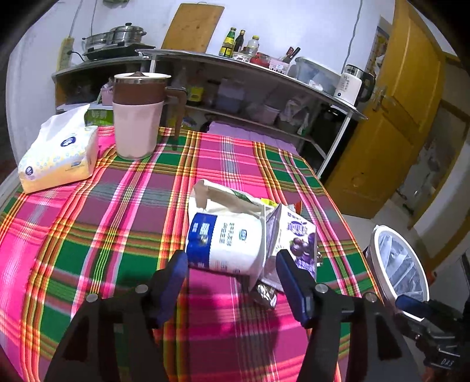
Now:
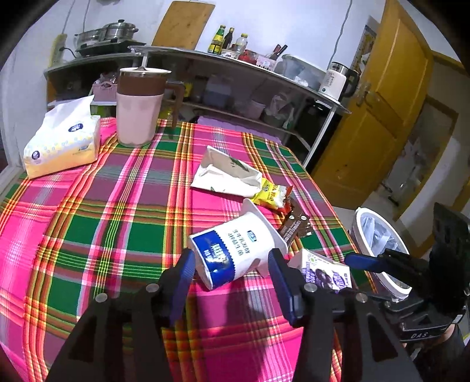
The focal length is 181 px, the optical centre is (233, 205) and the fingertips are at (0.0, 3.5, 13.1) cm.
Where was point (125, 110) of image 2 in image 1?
[122, 120]
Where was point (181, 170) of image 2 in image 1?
[181, 189]
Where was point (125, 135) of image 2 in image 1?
[122, 147]
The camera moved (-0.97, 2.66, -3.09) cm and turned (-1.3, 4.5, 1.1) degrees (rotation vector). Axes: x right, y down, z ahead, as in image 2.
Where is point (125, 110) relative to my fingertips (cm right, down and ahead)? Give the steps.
Same point in image 1: (122, 120)
Lens distortion: significant, but it mostly cancels in the depth
Corrected for the turn = (122, 120) rotated by (1.3, -4.5, -1.1) degrees = (98, 113)
Parallax in x = 98 - 125 = -27 px
Pixels from centre = 98 - 233 = -135 px
Depth = (focal length * move right - pixels from centre * move ahead) / parallax = (181 * (-0.97) - (-135) * (-3.09)) / (-27) = (-175.57 - 417.15) / (-27) = -592.72 / (-27) = 22.0 cm
Right of the camera ≈ -17.0 cm
Down from the camera ≈ -15.0 cm
From the fingertips = (right, down, depth) - fingertips = (-17.0, -15.0, 22.0) - (0.0, 3.5, 13.1) = (-17.0, -18.5, 8.9) cm
If I closed now, would that point be between the fingertips? no
